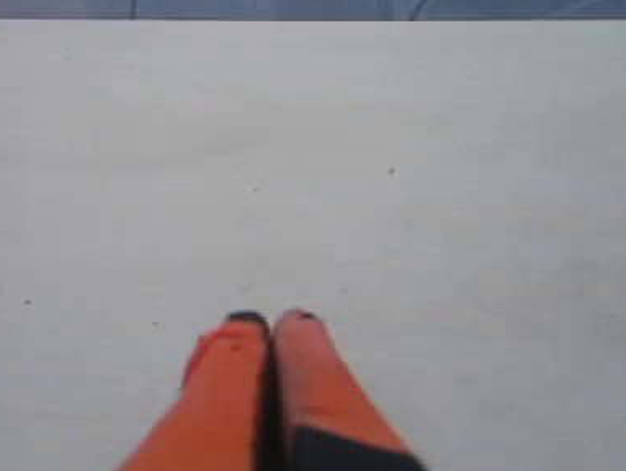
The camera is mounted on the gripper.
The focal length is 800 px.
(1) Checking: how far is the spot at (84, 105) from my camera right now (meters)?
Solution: Around 0.554 meters.
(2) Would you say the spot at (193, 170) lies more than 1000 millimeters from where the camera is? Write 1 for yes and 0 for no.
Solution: 0
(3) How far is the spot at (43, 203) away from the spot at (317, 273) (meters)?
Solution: Around 0.168 meters.
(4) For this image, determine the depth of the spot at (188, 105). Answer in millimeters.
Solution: Around 557 millimeters.
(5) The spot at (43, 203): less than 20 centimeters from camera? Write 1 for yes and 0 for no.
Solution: 0
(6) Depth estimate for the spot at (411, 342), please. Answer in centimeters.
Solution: Around 38.2 centimeters.
